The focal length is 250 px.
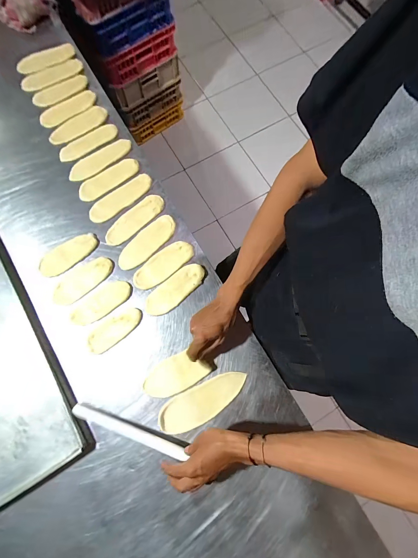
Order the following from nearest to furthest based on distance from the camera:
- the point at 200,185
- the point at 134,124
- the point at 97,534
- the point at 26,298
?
the point at 97,534 < the point at 26,298 < the point at 134,124 < the point at 200,185

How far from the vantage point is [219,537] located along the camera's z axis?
1.666 feet

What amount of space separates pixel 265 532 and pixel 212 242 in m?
1.23

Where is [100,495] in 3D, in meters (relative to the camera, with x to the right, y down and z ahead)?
(-0.225, 0.448, 0.527)

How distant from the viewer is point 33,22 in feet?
2.56

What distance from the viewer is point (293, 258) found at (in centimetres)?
37.8

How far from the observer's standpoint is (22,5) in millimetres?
746

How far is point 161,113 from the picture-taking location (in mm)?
1531

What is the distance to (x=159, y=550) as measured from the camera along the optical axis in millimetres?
506

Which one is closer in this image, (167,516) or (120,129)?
(167,516)

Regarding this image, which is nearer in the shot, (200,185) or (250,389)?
(250,389)

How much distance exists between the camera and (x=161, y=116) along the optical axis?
1.55 metres

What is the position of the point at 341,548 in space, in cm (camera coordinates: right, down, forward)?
(25.9, 52.7, 49.8)

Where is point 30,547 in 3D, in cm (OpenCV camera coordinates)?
(-36.5, 54.9, 52.1)

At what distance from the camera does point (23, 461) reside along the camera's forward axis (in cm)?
53.5

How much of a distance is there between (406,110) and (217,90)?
192.3cm

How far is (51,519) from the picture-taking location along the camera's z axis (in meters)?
0.53

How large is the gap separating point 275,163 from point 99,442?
1.67 meters

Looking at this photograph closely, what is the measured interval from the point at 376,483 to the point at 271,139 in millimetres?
1696

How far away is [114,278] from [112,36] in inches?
43.87

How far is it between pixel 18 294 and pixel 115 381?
311 millimetres

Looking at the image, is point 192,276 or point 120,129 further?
point 120,129

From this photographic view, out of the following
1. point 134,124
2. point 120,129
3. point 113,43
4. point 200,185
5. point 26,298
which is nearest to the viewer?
point 26,298
